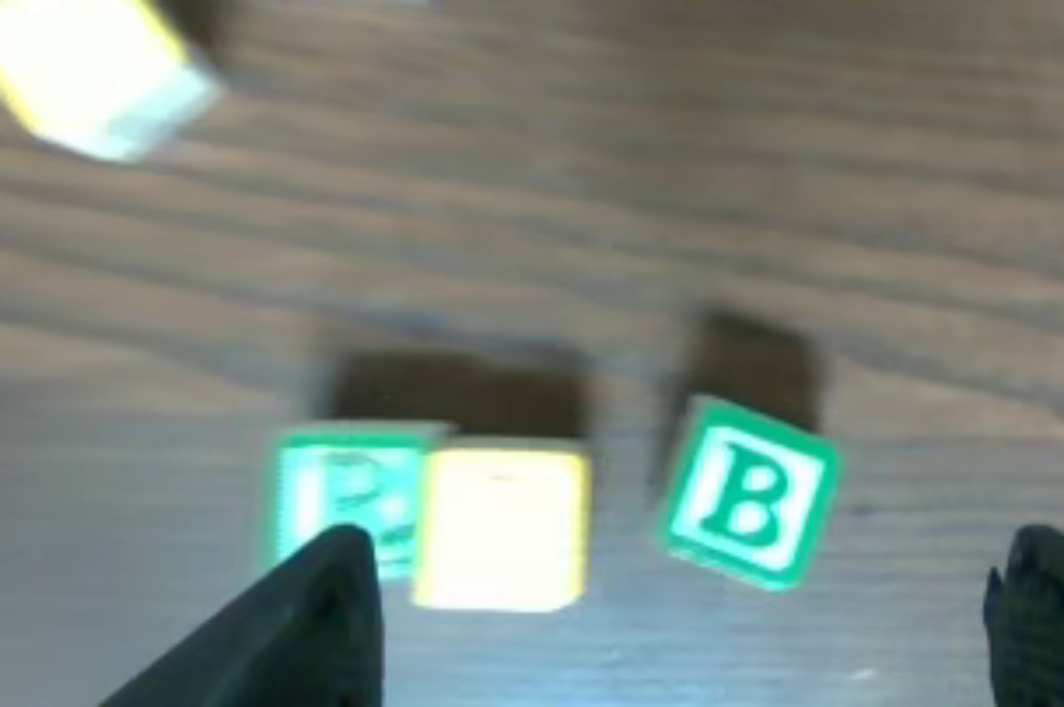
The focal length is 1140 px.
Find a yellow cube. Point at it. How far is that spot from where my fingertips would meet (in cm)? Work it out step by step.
Where the fingertips would meet: at (665, 592), depth ≈ 9.5 cm
Yellow cube: at (502, 526), depth ≈ 22.3 cm
Ahead = object depth - fingertip depth = 22.3 - 9.5 = 12.8 cm
Right of the fingertips ≈ -3.3 cm
Down from the fingertips ≈ 3.2 cm
Straight-line distance = sqrt(ahead^2 + right^2 + down^2) = sqrt(12.8^2 + (-3.3)^2 + 3.2^2) = 13.6 cm
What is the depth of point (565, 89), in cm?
26.5
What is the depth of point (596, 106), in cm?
26.5
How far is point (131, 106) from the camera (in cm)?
23.6
